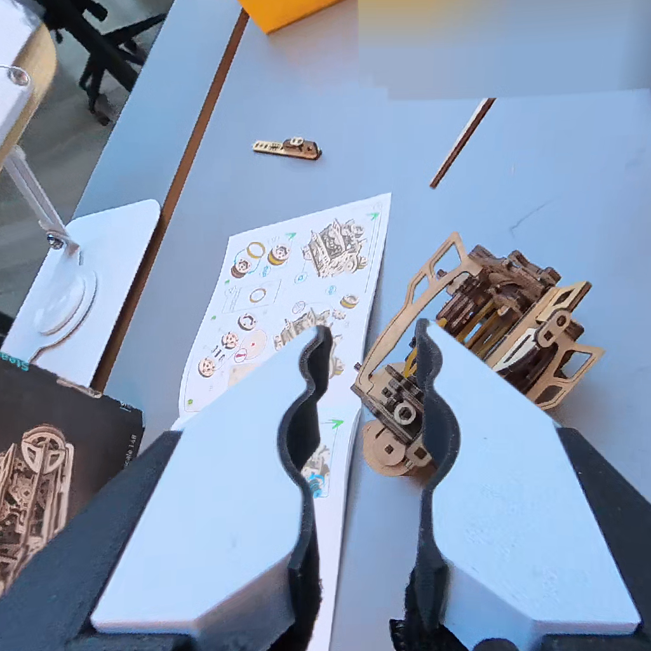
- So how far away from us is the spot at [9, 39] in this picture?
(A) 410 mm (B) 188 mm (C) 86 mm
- A
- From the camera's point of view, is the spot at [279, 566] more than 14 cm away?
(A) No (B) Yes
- A
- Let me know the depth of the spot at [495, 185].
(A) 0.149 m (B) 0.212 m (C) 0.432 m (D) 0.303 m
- D
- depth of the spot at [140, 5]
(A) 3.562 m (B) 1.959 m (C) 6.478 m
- A
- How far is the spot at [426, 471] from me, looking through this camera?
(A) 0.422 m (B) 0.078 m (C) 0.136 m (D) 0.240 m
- D
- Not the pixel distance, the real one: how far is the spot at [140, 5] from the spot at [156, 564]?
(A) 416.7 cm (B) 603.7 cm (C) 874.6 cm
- A
